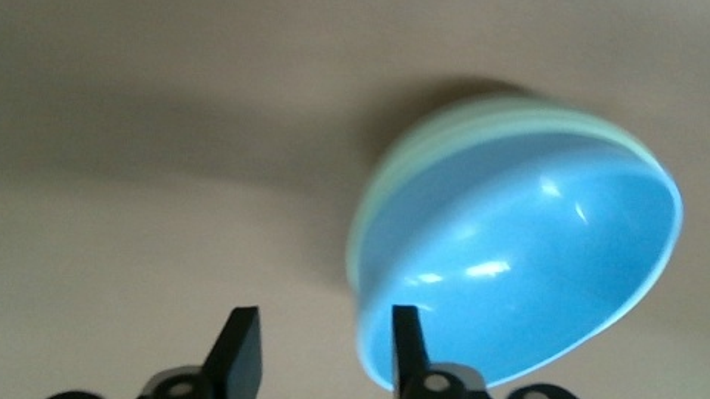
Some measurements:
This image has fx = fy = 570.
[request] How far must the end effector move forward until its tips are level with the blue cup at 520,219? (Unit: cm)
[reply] 10.4 cm.
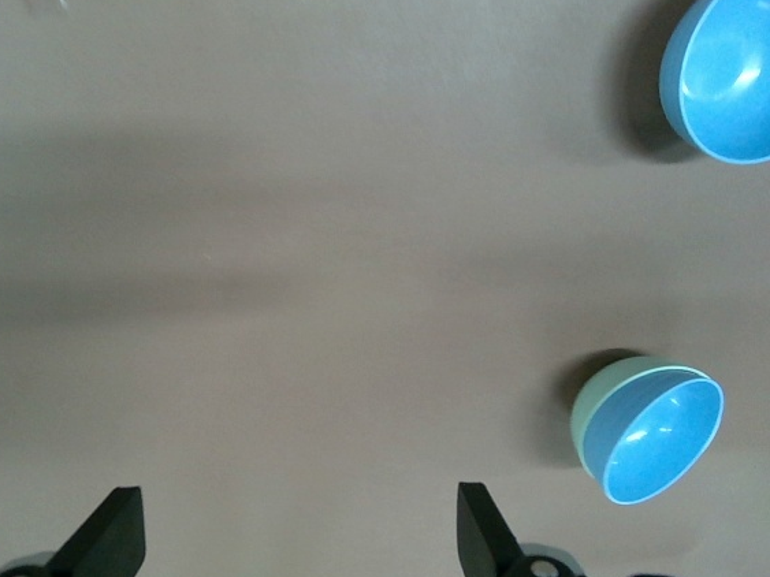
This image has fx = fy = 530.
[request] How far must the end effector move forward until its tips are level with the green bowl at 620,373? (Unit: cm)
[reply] 30.3 cm.
